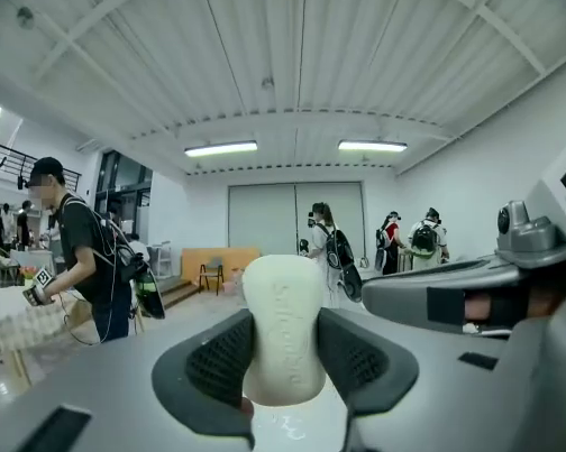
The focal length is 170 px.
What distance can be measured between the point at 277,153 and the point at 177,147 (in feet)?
7.06

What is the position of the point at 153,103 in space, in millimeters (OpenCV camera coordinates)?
(-1858, -1759, 1774)

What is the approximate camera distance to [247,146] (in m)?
2.64

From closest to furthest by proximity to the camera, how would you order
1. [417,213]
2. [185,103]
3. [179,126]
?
[185,103]
[179,126]
[417,213]

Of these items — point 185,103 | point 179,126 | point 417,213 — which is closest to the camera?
point 185,103

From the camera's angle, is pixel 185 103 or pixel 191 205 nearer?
pixel 185 103

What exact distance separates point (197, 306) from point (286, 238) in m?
2.72

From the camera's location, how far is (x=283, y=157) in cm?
393.8

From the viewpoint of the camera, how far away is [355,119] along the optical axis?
7.645ft

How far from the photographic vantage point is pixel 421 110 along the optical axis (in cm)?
199.7

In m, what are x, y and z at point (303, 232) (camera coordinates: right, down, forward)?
(0.559, 0.181, 4.539)

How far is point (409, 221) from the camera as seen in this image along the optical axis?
4194 mm

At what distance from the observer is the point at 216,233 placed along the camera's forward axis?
4.47m

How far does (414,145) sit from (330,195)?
97.40 inches

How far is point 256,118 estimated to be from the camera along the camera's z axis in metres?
2.37

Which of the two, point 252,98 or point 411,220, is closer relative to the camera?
point 252,98

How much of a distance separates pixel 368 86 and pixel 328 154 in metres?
2.05

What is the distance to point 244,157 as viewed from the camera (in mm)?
3840

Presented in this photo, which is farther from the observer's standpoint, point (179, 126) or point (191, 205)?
point (191, 205)

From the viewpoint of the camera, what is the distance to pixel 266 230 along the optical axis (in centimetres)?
458.1

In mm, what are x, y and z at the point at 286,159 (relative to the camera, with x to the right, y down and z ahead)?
(96, -1657, 4082)

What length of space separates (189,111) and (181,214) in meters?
3.14

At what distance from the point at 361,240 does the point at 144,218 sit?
671.9 centimetres
